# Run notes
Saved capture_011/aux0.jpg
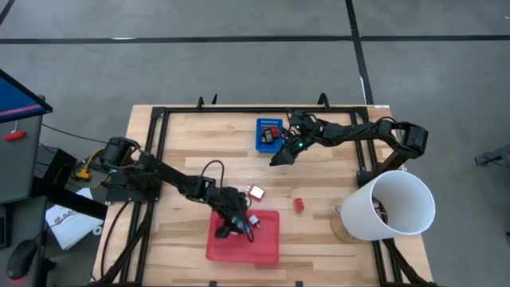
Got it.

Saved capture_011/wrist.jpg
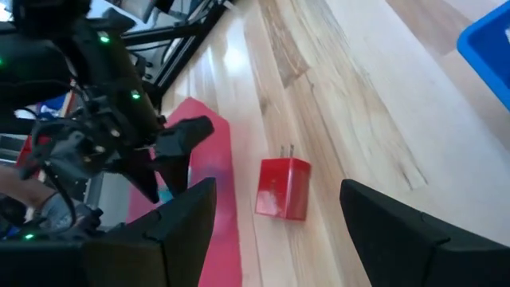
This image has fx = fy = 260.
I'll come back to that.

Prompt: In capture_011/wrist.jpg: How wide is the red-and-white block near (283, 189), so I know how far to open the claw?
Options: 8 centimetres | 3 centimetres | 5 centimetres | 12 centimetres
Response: 5 centimetres

